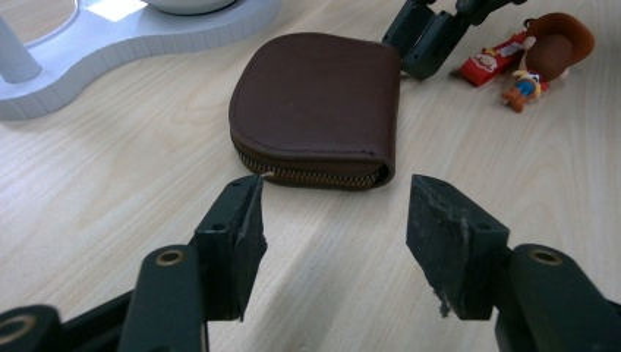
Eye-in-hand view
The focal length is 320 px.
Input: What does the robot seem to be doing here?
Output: It seems to be reaching toward a zippered item on the table, perhaps to pick it up or open it.
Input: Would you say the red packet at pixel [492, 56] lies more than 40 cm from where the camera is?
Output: No.
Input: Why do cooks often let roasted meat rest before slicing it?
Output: Resting helps the meat keep more of its juices when it is cut.
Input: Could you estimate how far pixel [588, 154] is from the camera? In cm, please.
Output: Pixel [588, 154] appears at a camera distance of 18 cm.
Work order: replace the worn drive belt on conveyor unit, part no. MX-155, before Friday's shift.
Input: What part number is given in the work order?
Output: MX-155
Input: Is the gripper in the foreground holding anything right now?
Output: No, its two black jaws are open with nothing between them.
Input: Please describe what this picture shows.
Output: Two open black gripper jaws face a dark brown zippered pouch on a light wood-grain table, with another black gripper behind it, a small figure in a brown hat beside a red item, and a pale wavy-edged stand at the upper left.
